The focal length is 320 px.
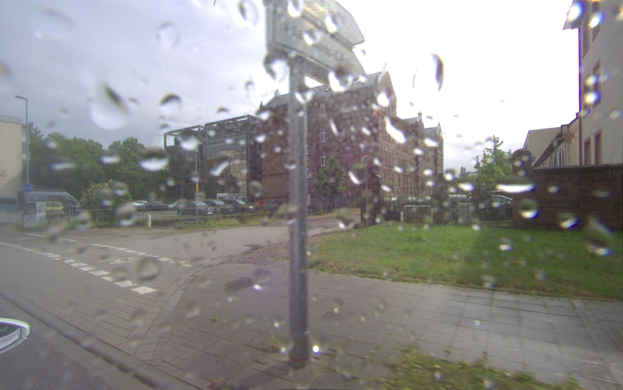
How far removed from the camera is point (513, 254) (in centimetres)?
673

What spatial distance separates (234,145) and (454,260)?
5883 cm

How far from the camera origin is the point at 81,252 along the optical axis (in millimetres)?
9362

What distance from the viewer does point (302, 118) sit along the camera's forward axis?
109 inches

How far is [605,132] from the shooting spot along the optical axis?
14903mm

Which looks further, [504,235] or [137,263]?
[504,235]

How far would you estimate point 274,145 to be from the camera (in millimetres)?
56754

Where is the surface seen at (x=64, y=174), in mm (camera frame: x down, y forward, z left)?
(-4494, 55715, 43240)

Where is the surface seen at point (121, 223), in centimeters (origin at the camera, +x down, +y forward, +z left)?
(141, 2089, 1248)

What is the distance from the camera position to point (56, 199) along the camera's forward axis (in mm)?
32753

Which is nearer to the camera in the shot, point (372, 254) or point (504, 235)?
point (372, 254)

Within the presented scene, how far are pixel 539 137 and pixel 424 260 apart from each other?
66904 millimetres

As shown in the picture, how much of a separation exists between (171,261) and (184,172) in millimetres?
67766

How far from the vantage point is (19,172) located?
177 feet

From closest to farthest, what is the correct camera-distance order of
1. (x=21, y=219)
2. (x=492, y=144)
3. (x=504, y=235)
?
(x=504, y=235) → (x=21, y=219) → (x=492, y=144)

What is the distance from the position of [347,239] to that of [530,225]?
6971mm

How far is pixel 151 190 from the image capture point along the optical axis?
65.0 meters

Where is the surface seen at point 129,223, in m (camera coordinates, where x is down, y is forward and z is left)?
(1.44, 21.56, 12.35)

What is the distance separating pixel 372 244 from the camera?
9198mm

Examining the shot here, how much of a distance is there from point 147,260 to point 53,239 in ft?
28.4

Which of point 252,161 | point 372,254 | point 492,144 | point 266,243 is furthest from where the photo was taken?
point 252,161

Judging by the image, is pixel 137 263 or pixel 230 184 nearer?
pixel 137 263

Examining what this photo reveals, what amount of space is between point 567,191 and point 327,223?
1123 cm
